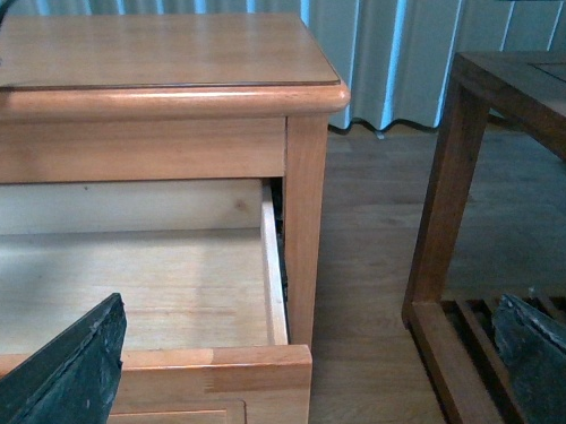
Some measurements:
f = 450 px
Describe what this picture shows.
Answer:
A brown wooden piece of furniture with an empty, pulled-out drawer stands on a wood-look floor, with a dark wooden table-like piece on the right, a pale blue curtain behind, and dark gripper fingers at the lower edges.
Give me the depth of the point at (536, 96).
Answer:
about 43.8 centimetres
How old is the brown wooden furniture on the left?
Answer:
The photo can't show how old it is.
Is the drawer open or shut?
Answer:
It's open.
